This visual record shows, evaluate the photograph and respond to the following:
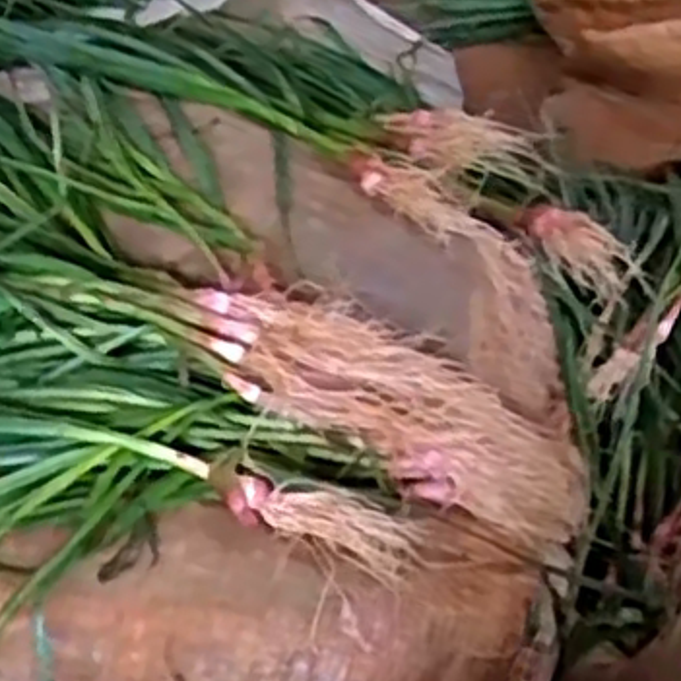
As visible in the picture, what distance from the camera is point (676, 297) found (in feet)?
2.887

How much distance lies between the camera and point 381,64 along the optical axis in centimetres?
118.6

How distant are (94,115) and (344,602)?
1.500ft

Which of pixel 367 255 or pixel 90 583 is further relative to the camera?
pixel 367 255

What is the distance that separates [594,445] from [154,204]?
13.50 inches

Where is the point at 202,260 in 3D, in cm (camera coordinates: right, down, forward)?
(-9.1, -5.3, 74.6)

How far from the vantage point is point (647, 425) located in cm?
85.1

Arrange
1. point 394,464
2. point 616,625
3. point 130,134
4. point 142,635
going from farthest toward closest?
point 130,134
point 616,625
point 394,464
point 142,635

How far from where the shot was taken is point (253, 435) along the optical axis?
0.636 m

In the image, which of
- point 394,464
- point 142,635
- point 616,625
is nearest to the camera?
point 142,635

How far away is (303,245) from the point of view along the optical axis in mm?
774

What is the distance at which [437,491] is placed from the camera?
25.17 inches

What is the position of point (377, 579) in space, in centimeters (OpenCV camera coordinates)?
(1.8, 12.0, 58.1)

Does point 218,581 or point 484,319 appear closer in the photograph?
point 218,581

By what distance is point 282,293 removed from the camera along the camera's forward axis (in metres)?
0.687

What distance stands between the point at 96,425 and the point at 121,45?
0.498m

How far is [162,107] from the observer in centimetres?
88.8

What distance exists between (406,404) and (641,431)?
0.271 metres

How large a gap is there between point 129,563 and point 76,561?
2.7cm

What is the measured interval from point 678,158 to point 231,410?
2.244ft

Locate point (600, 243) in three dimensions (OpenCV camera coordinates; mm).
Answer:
(190, -72, 852)

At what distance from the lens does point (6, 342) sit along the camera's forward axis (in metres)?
0.635

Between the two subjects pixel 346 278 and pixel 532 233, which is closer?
pixel 346 278
